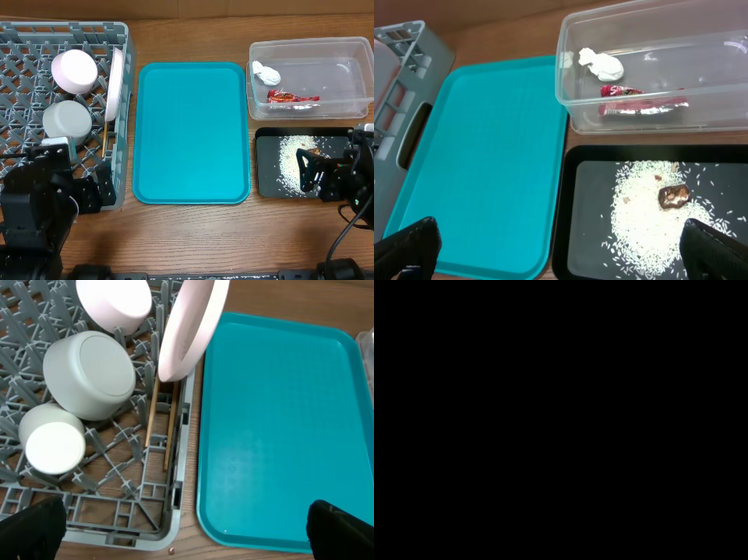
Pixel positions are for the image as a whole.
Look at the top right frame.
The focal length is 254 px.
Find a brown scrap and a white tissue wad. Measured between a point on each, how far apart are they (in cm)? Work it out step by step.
Brown scrap: at (674, 196), depth ≈ 32.8 cm
White tissue wad: at (601, 64), depth ≈ 44.3 cm
Offset in the image plane ≈ 21.8 cm
Depth offset = 44.3 - 32.8 = 11.5 cm
Total distance = √(offset in the image plane² + depth offset²) = √(21.8² + 11.5²) = 24.6 cm
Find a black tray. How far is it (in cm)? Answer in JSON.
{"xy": [576, 225], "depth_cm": 36.6}
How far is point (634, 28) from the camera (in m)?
0.43
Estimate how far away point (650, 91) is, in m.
0.43
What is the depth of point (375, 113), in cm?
45.2
